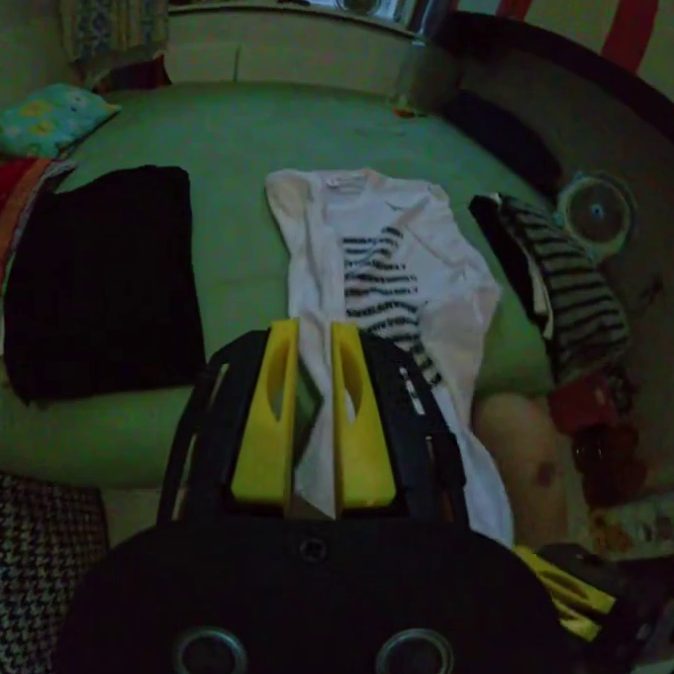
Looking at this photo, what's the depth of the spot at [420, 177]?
Maybe 93.6 centimeters.
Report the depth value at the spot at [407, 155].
Estimated at 104.0 centimeters.
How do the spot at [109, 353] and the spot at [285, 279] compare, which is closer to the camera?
the spot at [109, 353]
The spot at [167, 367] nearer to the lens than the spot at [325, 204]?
Yes.
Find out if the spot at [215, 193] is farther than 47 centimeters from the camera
Yes.
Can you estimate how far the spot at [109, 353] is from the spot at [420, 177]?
roughly 110.0 centimeters
